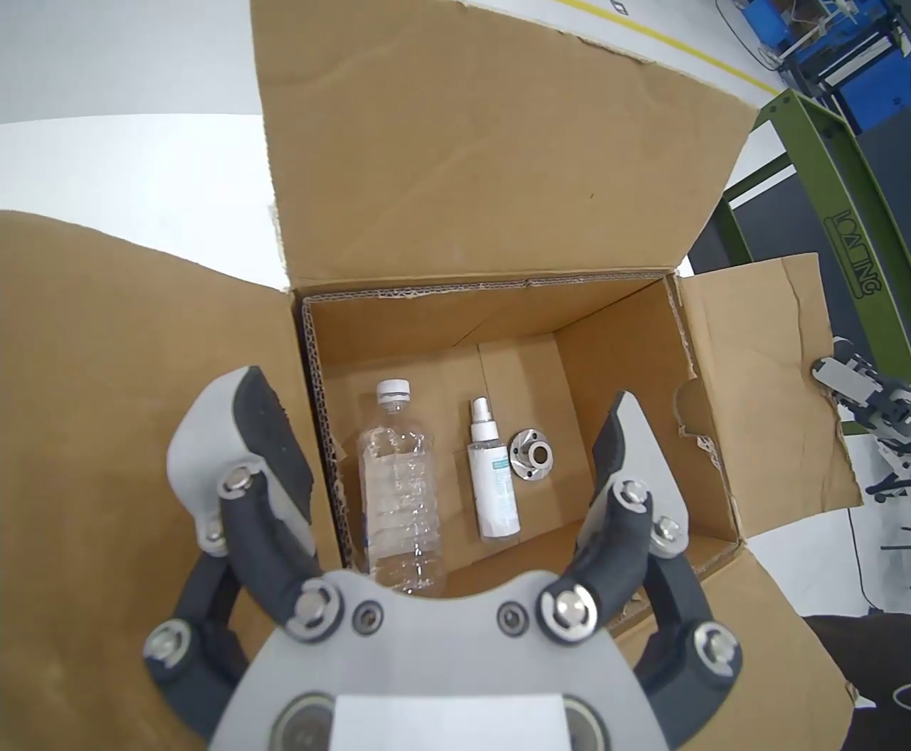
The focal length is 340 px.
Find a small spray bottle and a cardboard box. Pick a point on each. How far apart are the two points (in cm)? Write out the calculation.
Small spray bottle: at (488, 454), depth: about 32.0 cm
Cardboard box: at (374, 129), depth: about 13.3 cm
Gap in the image plane: about 18.6 cm
Depth gap = 32.0 - 13.3 = 18.7 cm
Total distance = sqrt(gap in the image plane^2 + depth gap^2) = sqrt(18.6^2 + 18.7^2) = 26.4 cm
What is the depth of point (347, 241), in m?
0.171
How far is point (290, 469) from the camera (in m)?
0.095
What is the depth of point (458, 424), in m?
0.364
